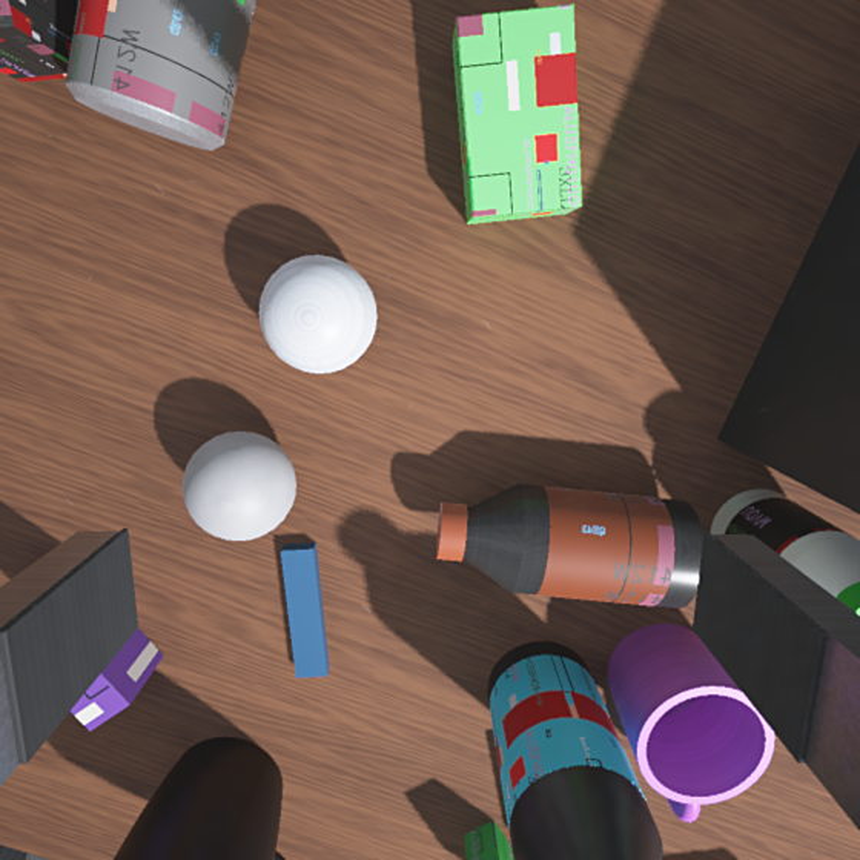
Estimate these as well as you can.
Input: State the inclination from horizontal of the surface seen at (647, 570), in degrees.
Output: 2 degrees.
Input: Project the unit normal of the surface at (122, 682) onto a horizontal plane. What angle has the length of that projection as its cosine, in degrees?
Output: 1 degree.
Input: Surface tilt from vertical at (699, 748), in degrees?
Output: 3 degrees.
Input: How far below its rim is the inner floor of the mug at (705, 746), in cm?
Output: 6.0 cm.
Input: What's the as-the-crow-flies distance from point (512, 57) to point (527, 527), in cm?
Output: 21.5 cm.
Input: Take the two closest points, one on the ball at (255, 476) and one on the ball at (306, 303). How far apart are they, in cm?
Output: 4.2 cm.
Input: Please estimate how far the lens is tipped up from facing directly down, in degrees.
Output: 13 degrees.
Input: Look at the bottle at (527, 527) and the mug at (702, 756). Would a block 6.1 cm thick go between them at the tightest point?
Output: No.
